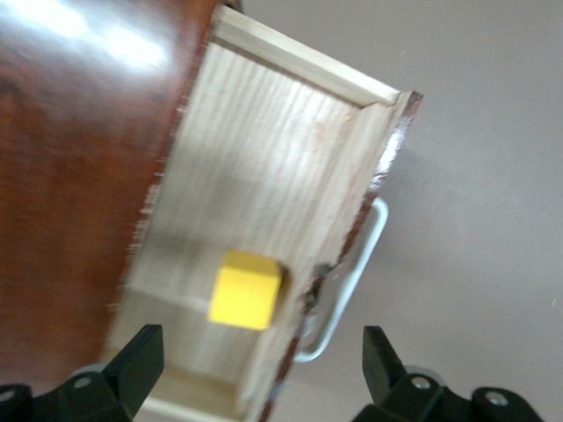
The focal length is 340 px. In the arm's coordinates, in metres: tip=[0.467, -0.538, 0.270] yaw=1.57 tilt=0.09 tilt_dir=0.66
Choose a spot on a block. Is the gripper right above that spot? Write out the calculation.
Block: at (245, 289)
Spot straight below the gripper: (264, 257)
Gap right in the picture ≈ -0.016 m
Gap up in the picture ≈ -0.019 m
Picture right, in the arm's axes = (cos(yaw), sin(yaw)) = (cos(1.57), sin(1.57)) = (0.001, 1.000)
Picture up, in the arm's axes = (-sin(yaw), cos(yaw)) = (-1.000, 0.001)
Move = gap right × picture right + gap up × picture up = -0.016 × (0.001, 1.000) + (-0.019) × (-1.000, 0.001) = (0.019, -0.016) m
New position = tip + move = (0.467, -0.538) + (0.019, -0.016) = (0.486, -0.554) m
Length of the move = √(0.019² + (-0.016)²) = 0.025 m
Lined up (within 0.02 m)? 0.025 ≥ 0.02, so no
